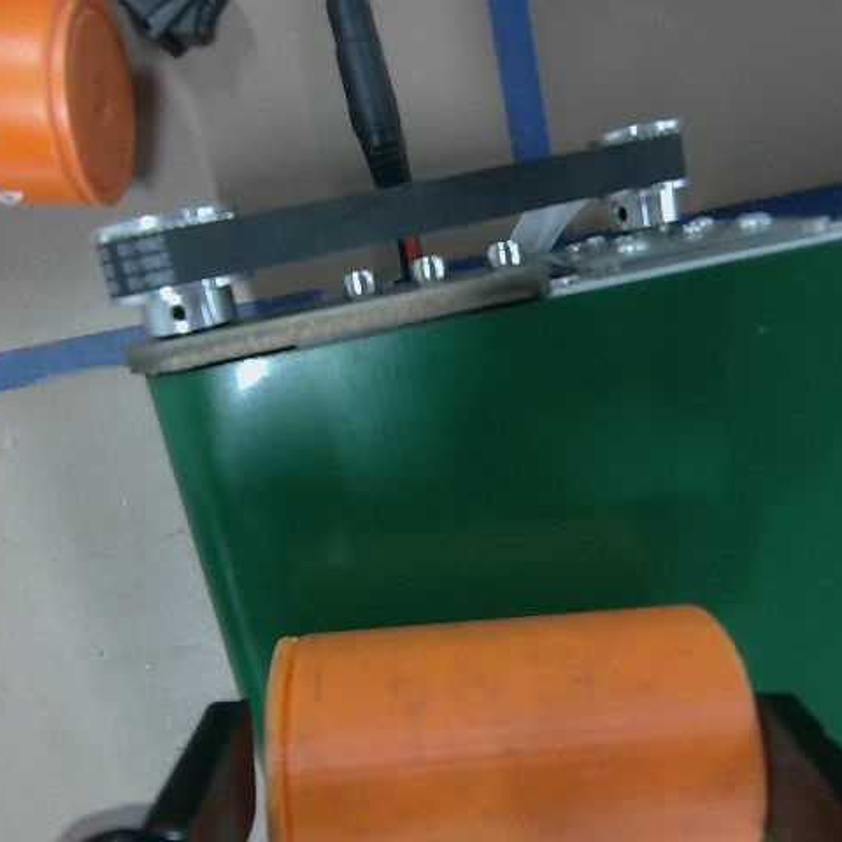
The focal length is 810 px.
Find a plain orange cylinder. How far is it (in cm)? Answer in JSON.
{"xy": [607, 723], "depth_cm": 13.6}
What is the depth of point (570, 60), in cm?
20.9
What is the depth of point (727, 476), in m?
0.164
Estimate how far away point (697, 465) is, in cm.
16.3
